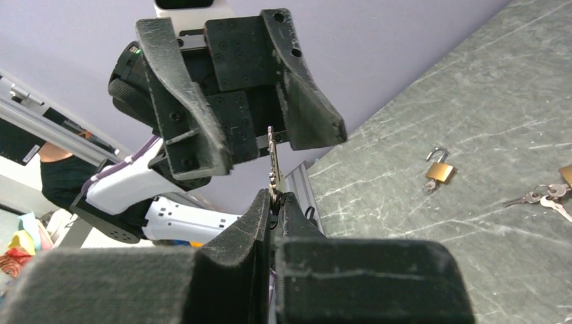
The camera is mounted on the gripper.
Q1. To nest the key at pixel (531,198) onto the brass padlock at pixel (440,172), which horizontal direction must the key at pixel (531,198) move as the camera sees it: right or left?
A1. left

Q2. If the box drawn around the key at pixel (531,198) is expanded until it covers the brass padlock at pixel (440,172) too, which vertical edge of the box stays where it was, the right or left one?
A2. right

